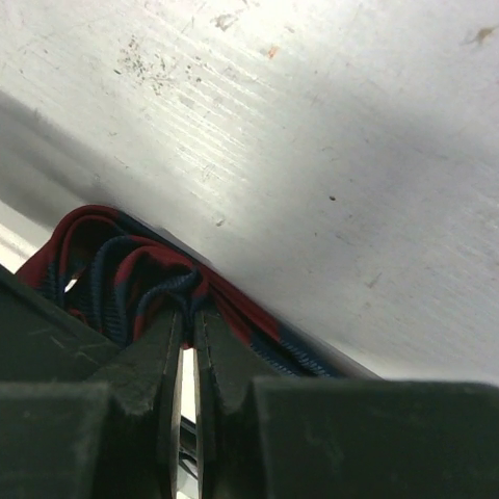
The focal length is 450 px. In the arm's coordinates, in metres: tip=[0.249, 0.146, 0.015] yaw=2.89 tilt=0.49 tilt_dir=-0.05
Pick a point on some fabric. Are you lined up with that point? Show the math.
Fabric: at (137, 274)
Where the gripper would land: (194, 293)
Error right in the image ≈ -0.013 m
Error up in the image ≈ 0.021 m
Image right, in the arm's axes = (cos(yaw), sin(yaw)) = (cos(2.89), sin(2.89)) = (-0.969, 0.249)
Image up, in the arm's axes = (-sin(yaw), cos(yaw)) = (-0.249, -0.969)
Move = error right * image right + error up * image up = -0.013 * (-0.969, 0.249) + 0.021 * (-0.249, -0.969) = (0.007, -0.024) m
New position = tip + move = (0.249, 0.146) + (0.007, -0.024) = (0.256, 0.122) m
Distance to move = sqrt(0.007^2 + (-0.024)^2) = 0.025 m
Lined up (within 0.02 m)? 0.025 >= 0.02, so no
